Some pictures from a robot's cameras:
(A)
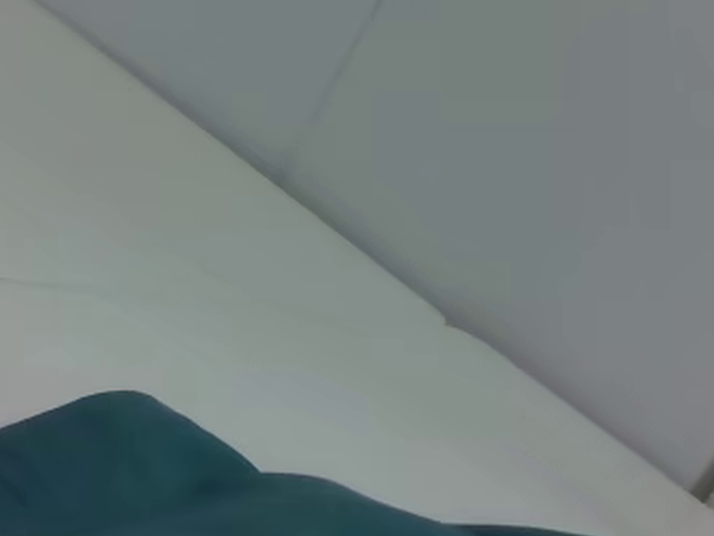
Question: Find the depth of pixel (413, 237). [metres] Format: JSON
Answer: {"estimate_m": 0.966}

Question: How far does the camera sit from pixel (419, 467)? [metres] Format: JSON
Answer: {"estimate_m": 0.623}

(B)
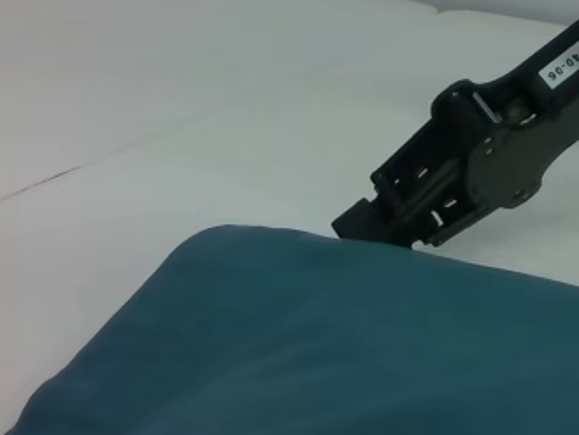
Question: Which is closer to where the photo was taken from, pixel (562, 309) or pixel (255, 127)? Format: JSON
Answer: {"estimate": "pixel (562, 309)"}

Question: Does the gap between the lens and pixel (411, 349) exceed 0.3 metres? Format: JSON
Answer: {"estimate": true}

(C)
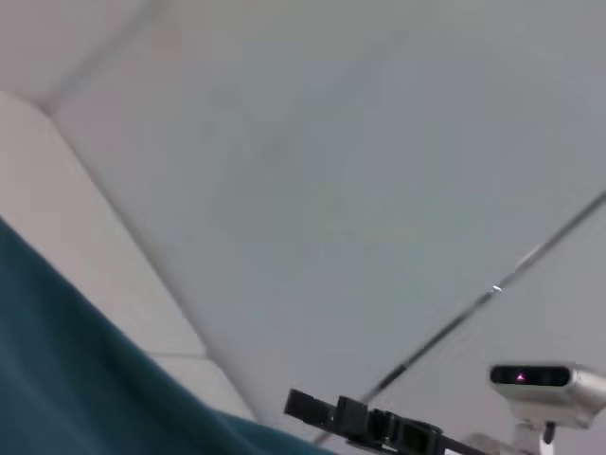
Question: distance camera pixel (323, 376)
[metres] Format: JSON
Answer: {"estimate_m": 0.827}

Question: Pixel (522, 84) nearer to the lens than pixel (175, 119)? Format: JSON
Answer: {"estimate": true}

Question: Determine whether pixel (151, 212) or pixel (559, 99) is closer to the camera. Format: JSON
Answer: {"estimate": "pixel (559, 99)"}

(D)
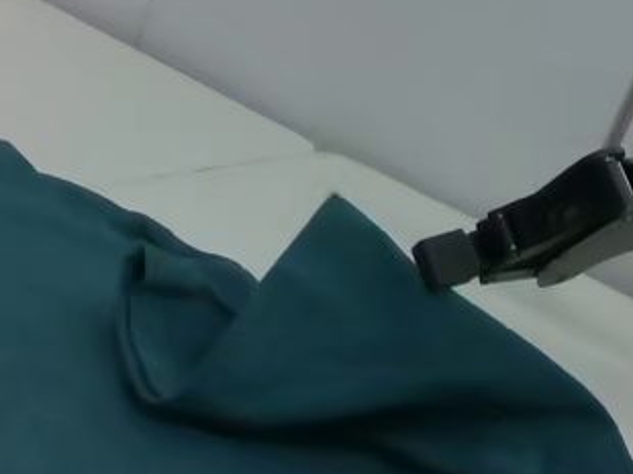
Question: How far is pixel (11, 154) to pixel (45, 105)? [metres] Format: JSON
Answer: {"estimate_m": 0.136}

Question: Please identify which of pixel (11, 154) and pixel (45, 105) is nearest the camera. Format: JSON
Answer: {"estimate": "pixel (11, 154)"}

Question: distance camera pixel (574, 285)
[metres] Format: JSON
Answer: {"estimate_m": 0.820}

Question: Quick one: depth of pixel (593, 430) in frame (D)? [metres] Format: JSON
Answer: {"estimate_m": 0.472}

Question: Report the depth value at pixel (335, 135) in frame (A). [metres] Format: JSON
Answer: {"estimate_m": 1.002}

